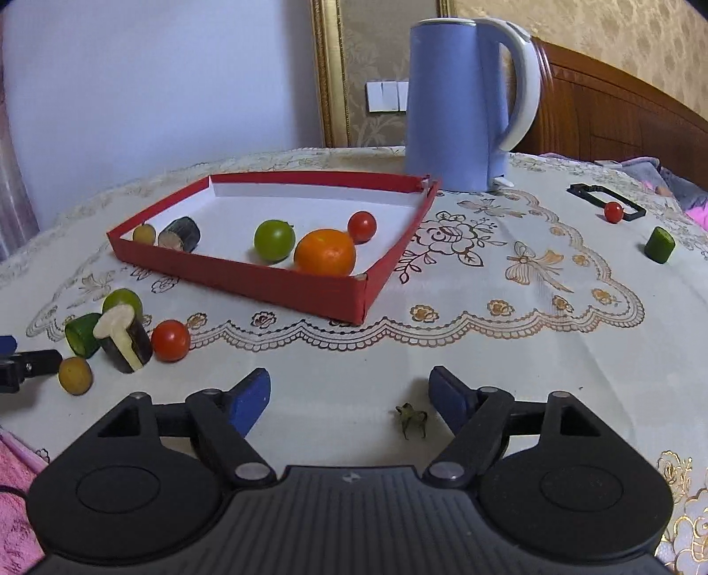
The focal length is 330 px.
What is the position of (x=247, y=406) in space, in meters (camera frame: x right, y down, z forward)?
(-0.037, 0.040, 0.110)

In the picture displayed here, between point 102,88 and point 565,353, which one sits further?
point 102,88

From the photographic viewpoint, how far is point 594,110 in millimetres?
788

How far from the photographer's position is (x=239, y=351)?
19.2cm

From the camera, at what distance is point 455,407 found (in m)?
0.104

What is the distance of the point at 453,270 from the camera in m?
0.244

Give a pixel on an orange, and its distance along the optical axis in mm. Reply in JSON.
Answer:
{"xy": [325, 252], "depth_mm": 219}

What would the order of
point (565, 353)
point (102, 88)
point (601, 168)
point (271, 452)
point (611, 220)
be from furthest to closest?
1. point (102, 88)
2. point (601, 168)
3. point (611, 220)
4. point (565, 353)
5. point (271, 452)

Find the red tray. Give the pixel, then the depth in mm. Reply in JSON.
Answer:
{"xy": [248, 277], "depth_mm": 215}

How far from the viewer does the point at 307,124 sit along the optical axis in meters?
0.902

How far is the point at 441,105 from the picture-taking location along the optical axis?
0.340 metres

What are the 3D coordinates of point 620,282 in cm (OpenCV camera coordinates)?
(23.2, -1.0, 21.4)

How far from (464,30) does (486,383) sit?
379 mm

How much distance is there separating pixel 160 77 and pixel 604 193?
3.829 feet

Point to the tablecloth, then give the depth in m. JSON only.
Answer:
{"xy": [509, 354], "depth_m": 0.172}

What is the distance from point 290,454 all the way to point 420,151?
0.384 metres

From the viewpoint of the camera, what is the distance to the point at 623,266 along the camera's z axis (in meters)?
0.233

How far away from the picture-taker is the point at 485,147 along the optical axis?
35.4cm

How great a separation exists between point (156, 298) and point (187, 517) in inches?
9.80

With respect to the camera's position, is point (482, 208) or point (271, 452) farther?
point (482, 208)
